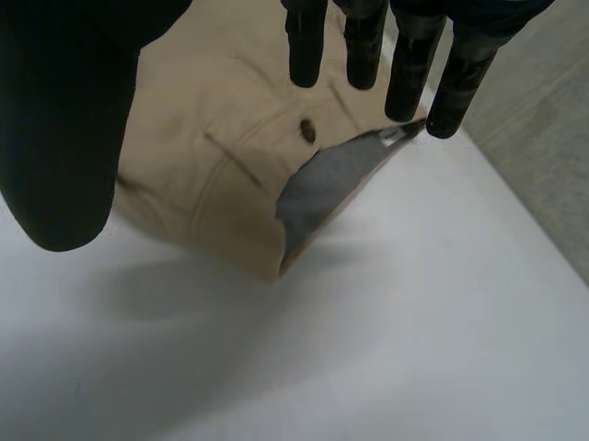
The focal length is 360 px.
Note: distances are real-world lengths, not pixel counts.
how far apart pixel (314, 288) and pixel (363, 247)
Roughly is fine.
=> 6 cm
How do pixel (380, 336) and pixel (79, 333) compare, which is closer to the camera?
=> Pixel (79, 333)
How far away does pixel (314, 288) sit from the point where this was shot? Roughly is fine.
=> 20 cm
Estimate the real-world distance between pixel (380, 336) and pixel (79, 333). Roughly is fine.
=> 15 cm
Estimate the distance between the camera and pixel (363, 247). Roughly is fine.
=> 25 cm
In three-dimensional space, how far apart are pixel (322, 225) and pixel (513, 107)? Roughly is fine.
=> 54 cm
